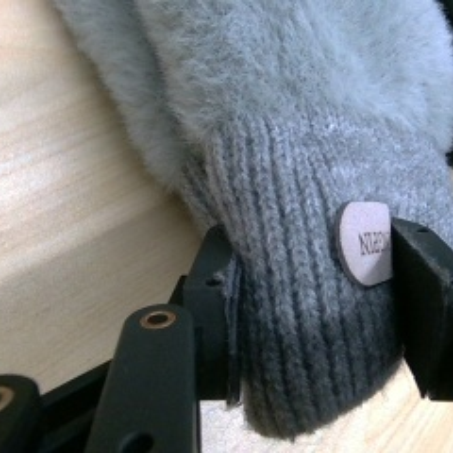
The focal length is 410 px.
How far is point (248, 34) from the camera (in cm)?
9.8
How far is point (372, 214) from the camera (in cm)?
9.3
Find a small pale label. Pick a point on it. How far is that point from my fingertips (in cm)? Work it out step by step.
Where the fingertips would meet: pixel (316, 253), depth ≈ 11.4 cm
Small pale label: pixel (367, 244), depth ≈ 9.0 cm
Ahead = object depth - fingertip depth = 9.0 - 11.4 = -2.4 cm
Right of the fingertips ≈ 0.9 cm
Down from the fingertips ≈ -0.4 cm
Total distance = sqrt(ahead^2 + right^2 + down^2) = sqrt((-2.4)^2 + 0.9^2 + (-0.4)^2) = 2.6 cm
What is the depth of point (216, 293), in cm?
7.3
